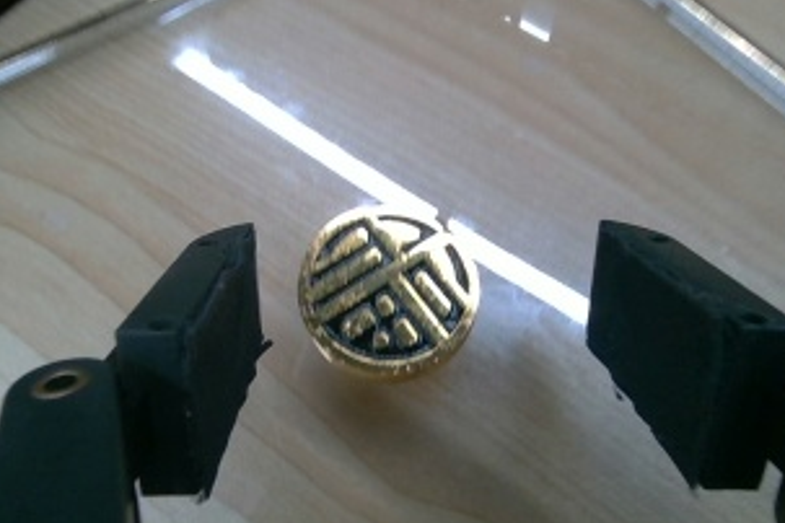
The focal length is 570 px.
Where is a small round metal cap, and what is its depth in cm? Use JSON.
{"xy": [387, 278], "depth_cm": 10.2}
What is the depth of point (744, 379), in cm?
6.4
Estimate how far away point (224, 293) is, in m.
0.077
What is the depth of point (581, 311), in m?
0.128
